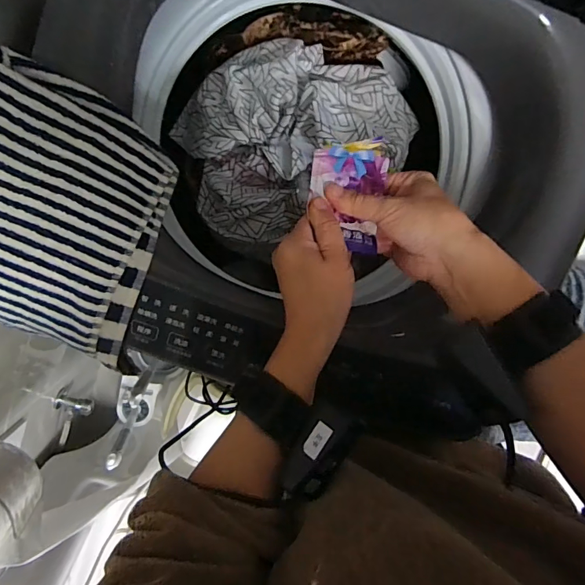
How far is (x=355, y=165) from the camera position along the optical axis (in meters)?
0.365

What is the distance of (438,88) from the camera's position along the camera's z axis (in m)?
0.495

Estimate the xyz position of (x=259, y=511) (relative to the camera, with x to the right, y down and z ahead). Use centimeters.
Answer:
(-2.4, 15.0, 28.9)

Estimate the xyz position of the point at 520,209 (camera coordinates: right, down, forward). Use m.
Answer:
(0.215, -0.079, 0.438)

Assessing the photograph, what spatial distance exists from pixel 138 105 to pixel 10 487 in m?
0.428

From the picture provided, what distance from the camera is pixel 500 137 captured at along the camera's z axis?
463 millimetres

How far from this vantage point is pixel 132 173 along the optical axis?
346 millimetres

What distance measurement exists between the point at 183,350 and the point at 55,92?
8.96 inches

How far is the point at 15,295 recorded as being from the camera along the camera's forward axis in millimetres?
330

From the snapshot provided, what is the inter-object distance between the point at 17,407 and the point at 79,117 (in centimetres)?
55.0

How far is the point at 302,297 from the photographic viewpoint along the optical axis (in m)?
0.328

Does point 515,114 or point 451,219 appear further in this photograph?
point 515,114

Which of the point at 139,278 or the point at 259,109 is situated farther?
the point at 259,109

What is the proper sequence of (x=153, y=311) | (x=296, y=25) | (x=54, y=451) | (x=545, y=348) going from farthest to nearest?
1. (x=54, y=451)
2. (x=296, y=25)
3. (x=153, y=311)
4. (x=545, y=348)

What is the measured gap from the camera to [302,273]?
32.7 centimetres

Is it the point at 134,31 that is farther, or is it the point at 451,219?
the point at 134,31

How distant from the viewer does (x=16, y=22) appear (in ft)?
1.238

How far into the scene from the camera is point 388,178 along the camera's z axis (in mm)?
359

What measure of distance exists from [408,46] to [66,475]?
1084 millimetres

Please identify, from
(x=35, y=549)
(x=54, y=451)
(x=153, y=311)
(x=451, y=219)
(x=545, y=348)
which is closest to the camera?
(x=545, y=348)

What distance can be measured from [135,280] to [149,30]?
9.65 inches

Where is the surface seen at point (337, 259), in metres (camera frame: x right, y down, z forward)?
(0.033, -0.025, 0.336)

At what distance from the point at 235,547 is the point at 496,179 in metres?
0.420
